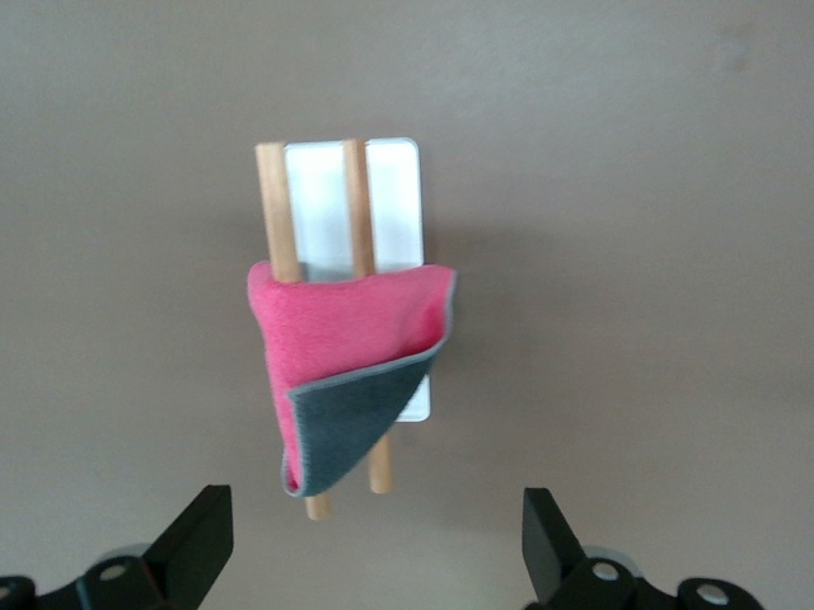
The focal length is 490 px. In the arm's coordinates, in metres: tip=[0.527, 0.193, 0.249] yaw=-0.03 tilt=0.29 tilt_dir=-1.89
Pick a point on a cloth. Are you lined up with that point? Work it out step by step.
Cloth: pixel (350, 337)
Going straight down, the gripper lands at: (416, 311)
Gap right in the picture ≈ -0.037 m
Gap up in the picture ≈ -0.001 m
Picture right, in the arm's axes = (cos(yaw), sin(yaw)) = (cos(-0.03), sin(-0.03)) = (1.000, -0.030)
Picture up, in the arm's axes = (-sin(yaw), cos(yaw)) = (0.030, 1.000)
Move = gap right × picture right + gap up × picture up = -0.037 × (1.000, -0.030) + (-0.001) × (0.030, 1.000) = (-0.037, 0.000) m
Target = tip + move = (0.527, 0.193) + (-0.037, 0.000) = (0.490, 0.193) m
Length of the move = √((-0.037)² + 0.000²) = 0.037 m
Lined up (within 0.02 m)? 0.037 ≥ 0.02, so no
